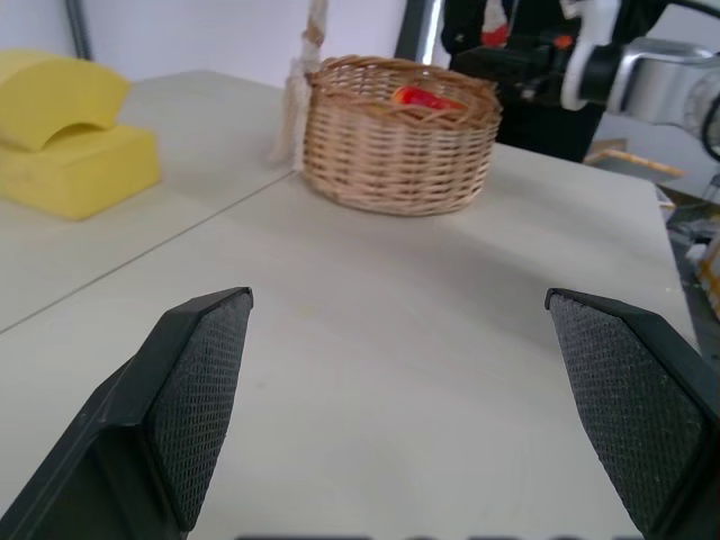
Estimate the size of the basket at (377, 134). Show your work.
Real size: about 17.9 cm
Edge pixels: (307, 128), (491, 146)
Size in the image = sqrt((491 - 307)^2 + (146 - 128)^2) = 185 px
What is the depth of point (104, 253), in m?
0.319
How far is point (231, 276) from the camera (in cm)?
31.3
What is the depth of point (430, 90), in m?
0.492
